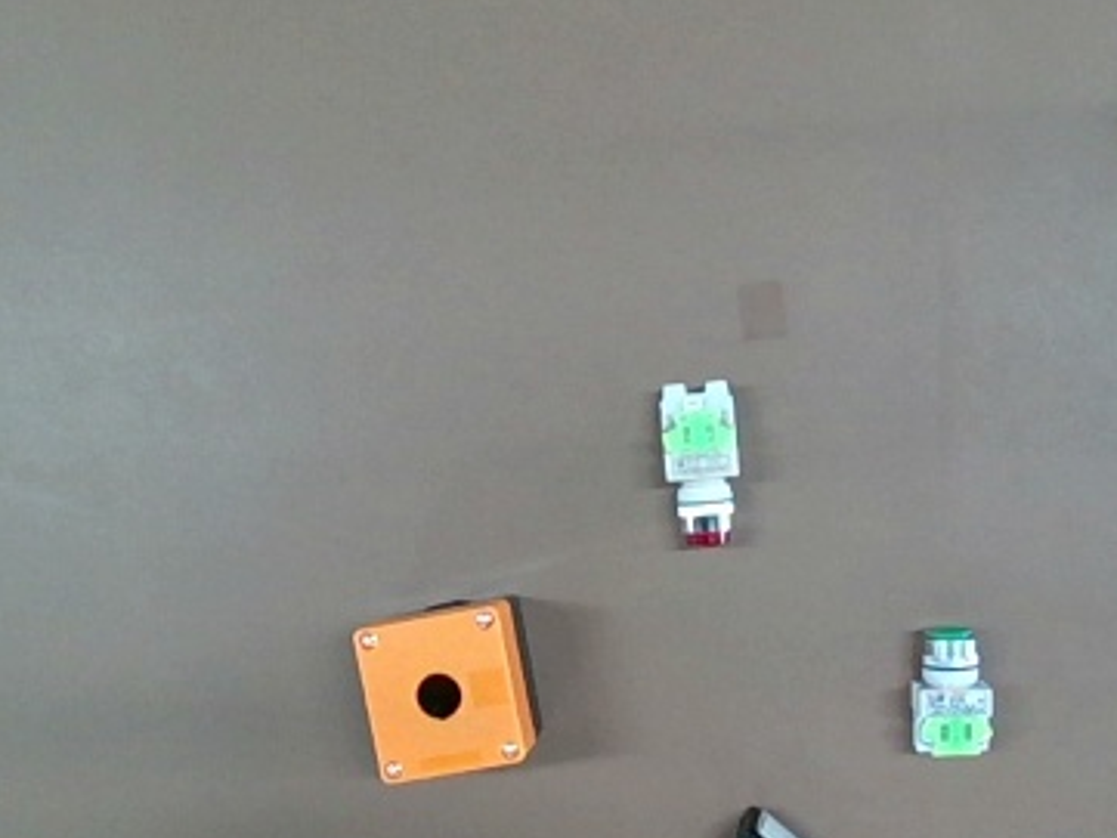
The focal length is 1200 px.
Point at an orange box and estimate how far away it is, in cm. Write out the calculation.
Position in the image: (450, 694)
Edges: (366, 704), (531, 677)
Size in pixels = √((531 − 366)² + (704 − 677)²) = 167 px
Physical size ≈ 8.0 cm
Depth = focal length × physical size ÷ size in pixels = 1200 × 8.0 ÷ 167 = 57.5 cm
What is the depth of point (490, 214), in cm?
62.2
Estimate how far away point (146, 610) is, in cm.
63.9
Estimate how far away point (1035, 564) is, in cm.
63.0
